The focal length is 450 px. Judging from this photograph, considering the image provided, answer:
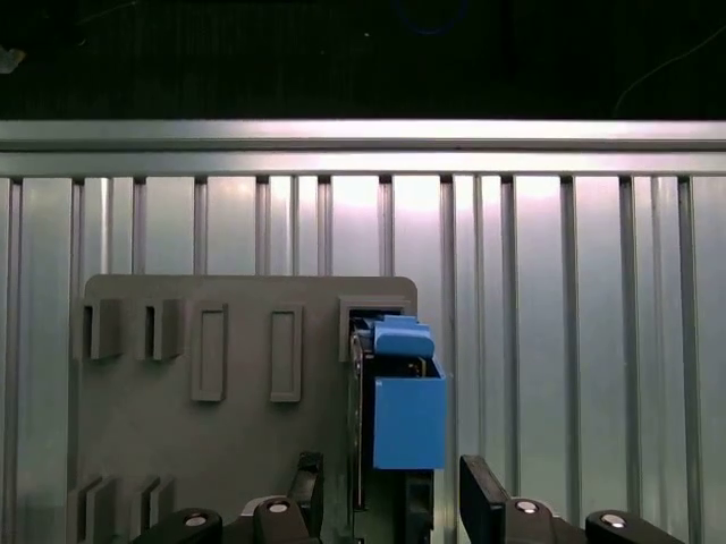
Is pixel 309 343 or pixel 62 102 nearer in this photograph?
pixel 309 343

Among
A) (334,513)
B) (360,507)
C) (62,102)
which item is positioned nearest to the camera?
(360,507)

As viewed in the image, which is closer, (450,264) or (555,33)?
(450,264)

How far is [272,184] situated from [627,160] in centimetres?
23.4

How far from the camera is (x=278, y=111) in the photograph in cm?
110.7

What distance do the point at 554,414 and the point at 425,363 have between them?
20.0cm

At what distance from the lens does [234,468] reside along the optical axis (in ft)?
0.906

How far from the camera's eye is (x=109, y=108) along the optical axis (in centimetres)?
110.9

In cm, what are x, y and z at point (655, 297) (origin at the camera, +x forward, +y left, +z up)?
(29.4, -19.3, -1.3)

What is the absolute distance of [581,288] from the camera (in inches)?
11.51

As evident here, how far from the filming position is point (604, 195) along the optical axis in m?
0.295

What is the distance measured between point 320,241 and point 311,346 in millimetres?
67

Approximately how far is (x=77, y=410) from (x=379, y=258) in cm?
21.3

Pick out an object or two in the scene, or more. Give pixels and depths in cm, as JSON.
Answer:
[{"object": "upright disk", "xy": [407, 423], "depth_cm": 12.9}]

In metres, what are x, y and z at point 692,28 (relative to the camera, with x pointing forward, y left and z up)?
(1.148, -0.850, 0.643)

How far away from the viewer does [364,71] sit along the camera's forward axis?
111.2 cm

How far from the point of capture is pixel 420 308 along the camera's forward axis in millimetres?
290

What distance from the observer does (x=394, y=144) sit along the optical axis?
0.292 m
